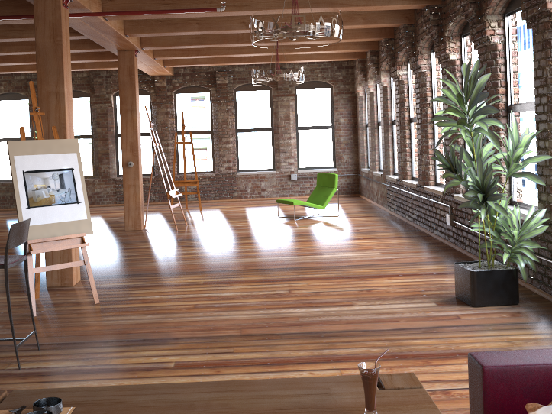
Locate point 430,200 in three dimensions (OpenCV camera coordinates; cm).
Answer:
(221, -10, 971)

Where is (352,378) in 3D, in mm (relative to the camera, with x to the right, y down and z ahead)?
(295, 662, 2697)

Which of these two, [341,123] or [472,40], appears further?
[341,123]

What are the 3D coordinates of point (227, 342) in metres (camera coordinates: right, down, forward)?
(-0.36, 0.99, 5.09)

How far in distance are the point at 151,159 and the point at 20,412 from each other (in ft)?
47.0

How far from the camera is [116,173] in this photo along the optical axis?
647 inches

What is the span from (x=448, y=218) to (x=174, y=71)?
30.5ft

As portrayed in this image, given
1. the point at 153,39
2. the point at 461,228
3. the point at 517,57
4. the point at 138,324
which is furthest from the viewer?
the point at 153,39

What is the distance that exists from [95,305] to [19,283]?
1594 millimetres

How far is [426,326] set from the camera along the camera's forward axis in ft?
17.5

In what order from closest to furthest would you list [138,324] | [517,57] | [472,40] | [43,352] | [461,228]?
[43,352] → [138,324] → [517,57] → [472,40] → [461,228]

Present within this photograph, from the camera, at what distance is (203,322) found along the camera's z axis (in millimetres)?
5652

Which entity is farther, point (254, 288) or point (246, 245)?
point (246, 245)

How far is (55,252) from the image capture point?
23.7ft

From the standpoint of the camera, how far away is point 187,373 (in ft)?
14.6

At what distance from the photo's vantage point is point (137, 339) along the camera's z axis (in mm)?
5241

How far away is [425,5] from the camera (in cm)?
860

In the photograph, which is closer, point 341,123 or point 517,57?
point 517,57

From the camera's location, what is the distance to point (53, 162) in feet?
21.0

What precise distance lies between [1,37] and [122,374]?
712cm

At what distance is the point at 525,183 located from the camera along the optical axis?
679 cm

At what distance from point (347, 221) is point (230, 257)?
360cm

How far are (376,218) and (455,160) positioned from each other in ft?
20.5
